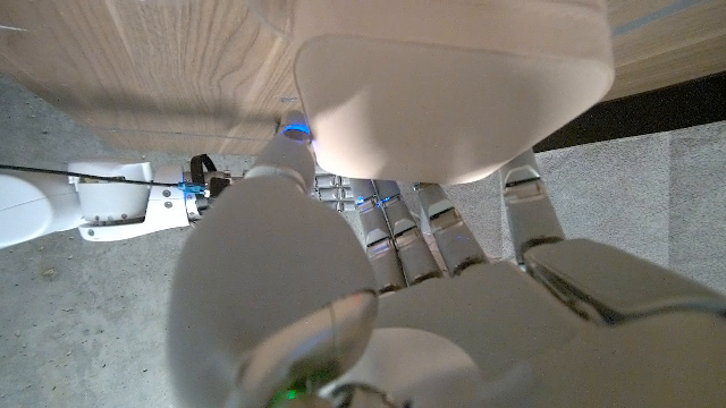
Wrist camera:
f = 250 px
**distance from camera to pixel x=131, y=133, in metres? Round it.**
0.46

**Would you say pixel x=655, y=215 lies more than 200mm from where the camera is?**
Yes

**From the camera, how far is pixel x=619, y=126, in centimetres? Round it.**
38

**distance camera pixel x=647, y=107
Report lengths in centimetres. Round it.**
36

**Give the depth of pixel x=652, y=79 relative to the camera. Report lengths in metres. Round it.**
0.33

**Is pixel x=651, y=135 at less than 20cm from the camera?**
No

